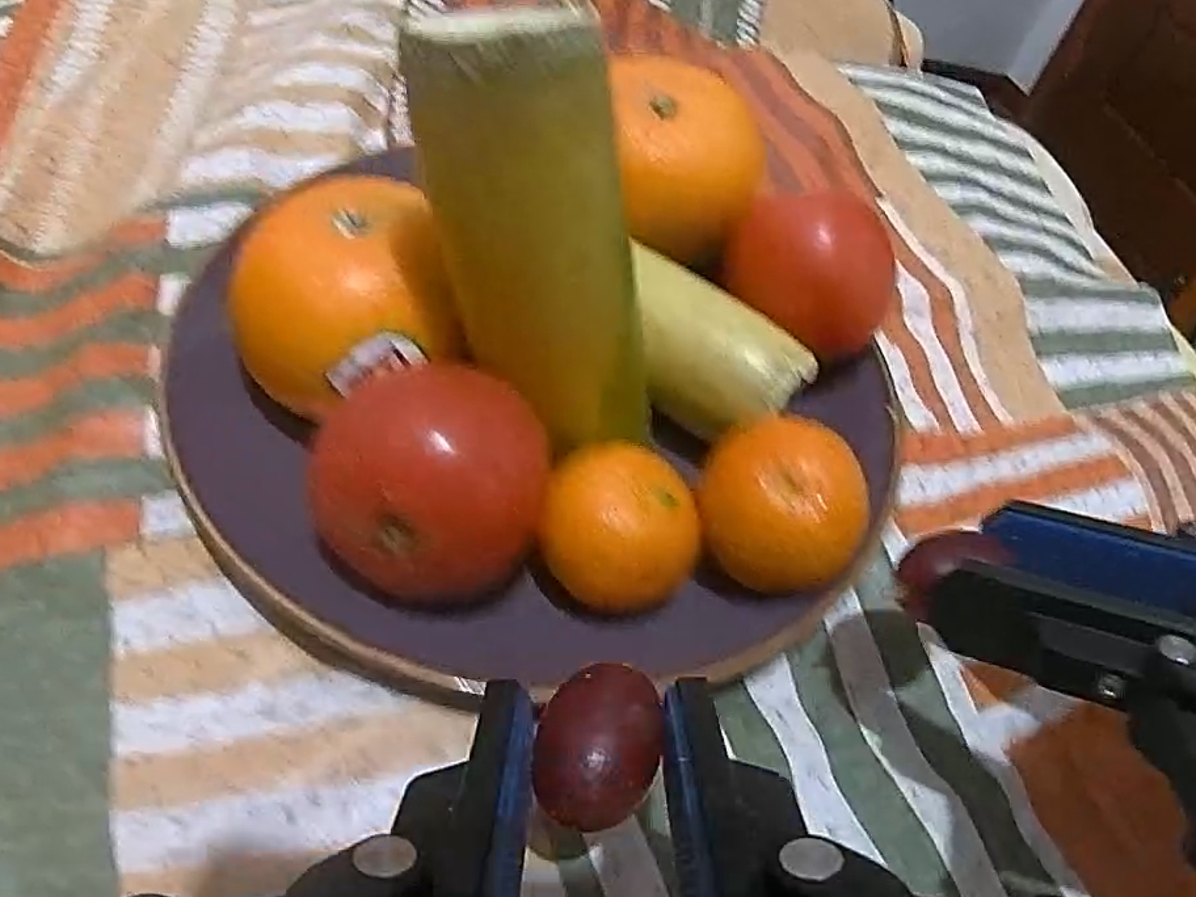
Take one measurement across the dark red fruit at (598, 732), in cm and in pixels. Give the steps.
Real size ≈ 2.6 cm
Endpoints: (590, 830), (604, 664)
Size in the image = sqrt((604 - 590)^2 + (830 - 664)^2) = 167 px
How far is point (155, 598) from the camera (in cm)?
15.5
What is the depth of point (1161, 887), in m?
0.150
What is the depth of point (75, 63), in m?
0.252
